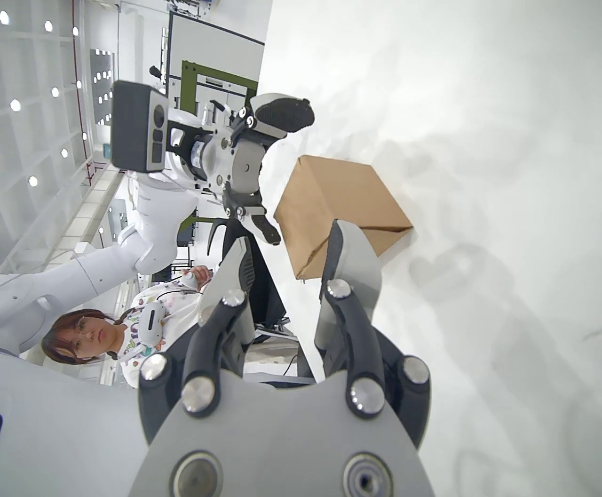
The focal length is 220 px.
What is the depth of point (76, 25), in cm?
405.8
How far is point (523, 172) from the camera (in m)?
0.12
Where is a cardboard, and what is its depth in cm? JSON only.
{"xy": [325, 190], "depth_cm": 17.8}
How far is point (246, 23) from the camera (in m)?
2.36
